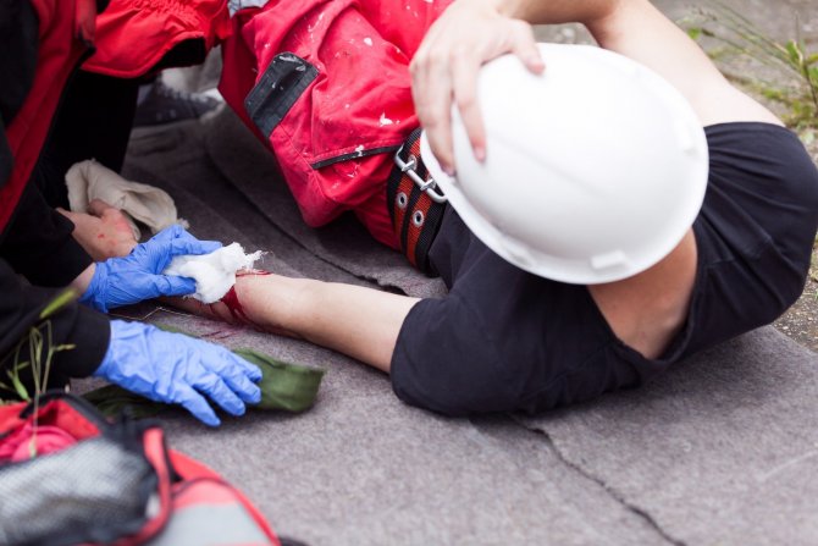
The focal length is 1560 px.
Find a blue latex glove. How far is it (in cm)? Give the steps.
Position in the image: (178, 370)
Edge pixels: (108, 348), (260, 396)
Apparent size = √((260 - 108)² + (396 - 348)²) = 159 px
Real size ≈ 16.6 cm
Distance from the camera = focal length · real size / apparent size = 1560 · 16.6 / 159 = 162.9 cm
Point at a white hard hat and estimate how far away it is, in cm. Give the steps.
Position in the image: (578, 166)
Edge pixels: (421, 154), (707, 174)
Apparent size = √((707 - 421)² + (174 - 154)²) = 287 px
Real size ≈ 27.4 cm
Distance from the camera = focal length · real size / apparent size = 1560 · 27.4 / 287 = 148.9 cm
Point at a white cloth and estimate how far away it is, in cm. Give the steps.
Position in the image: (120, 197)
Edge pixels: (66, 175), (186, 222)
Apparent size = √((186 - 66)² + (222 - 175)²) = 129 px
Real size ≈ 16.4 cm
Distance from the camera = focal length · real size / apparent size = 1560 · 16.4 / 129 = 198.3 cm
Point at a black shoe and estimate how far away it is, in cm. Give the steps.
Position in the image: (171, 106)
Edge pixels: (137, 110), (219, 100)
Apparent size = √((219 - 137)² + (110 - 100)²) = 83 px
Real size ≈ 12.4 cm
Distance from the camera = focal length · real size / apparent size = 1560 · 12.4 / 83 = 233.1 cm
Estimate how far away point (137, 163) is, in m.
2.203
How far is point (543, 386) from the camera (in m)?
1.606
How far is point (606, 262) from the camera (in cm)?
151.6
